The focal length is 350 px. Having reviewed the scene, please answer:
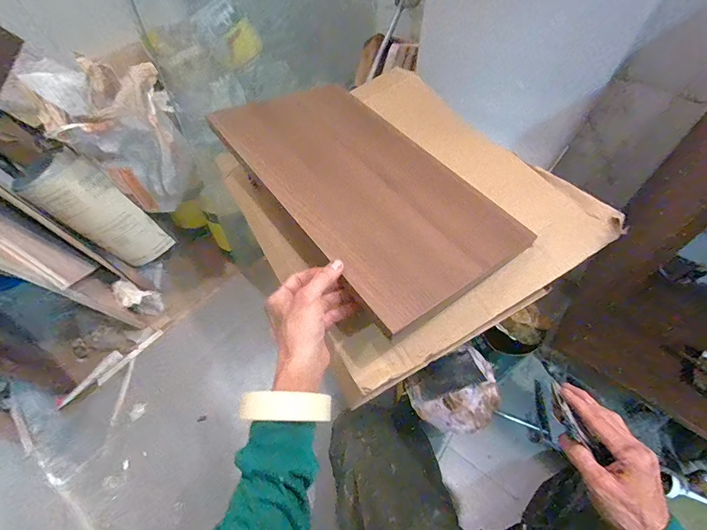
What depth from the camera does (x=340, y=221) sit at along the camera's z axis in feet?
1.520

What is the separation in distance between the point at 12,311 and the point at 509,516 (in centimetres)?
122.5

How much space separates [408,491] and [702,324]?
0.733 meters

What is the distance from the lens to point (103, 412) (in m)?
0.843

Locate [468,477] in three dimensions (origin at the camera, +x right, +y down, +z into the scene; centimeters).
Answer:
(25.5, 47.2, 77.8)

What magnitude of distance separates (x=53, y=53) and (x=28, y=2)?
0.137 meters

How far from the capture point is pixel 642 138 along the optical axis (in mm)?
745

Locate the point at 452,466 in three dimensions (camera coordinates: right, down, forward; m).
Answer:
(0.223, 0.455, 0.789)

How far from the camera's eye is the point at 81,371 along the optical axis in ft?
3.062

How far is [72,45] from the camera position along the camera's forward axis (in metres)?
1.152

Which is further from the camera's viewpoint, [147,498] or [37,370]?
[37,370]

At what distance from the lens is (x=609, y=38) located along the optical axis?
627 millimetres

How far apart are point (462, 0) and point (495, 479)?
101.8cm

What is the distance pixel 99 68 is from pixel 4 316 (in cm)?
61.6

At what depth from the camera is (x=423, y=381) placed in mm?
654

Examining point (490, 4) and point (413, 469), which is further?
point (490, 4)

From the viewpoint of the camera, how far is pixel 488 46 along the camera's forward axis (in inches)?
30.31

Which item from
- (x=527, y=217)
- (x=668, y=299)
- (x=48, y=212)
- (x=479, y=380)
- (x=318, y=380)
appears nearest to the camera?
(x=318, y=380)

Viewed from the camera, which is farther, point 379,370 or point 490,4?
point 490,4

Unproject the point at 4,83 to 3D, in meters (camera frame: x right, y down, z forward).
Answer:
(-1.023, -0.530, 1.024)

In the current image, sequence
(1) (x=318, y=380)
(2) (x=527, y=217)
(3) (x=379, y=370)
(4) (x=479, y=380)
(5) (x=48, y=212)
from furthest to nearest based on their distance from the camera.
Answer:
1. (5) (x=48, y=212)
2. (4) (x=479, y=380)
3. (2) (x=527, y=217)
4. (3) (x=379, y=370)
5. (1) (x=318, y=380)

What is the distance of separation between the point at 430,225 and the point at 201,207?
0.767 meters

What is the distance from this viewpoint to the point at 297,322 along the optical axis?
353mm
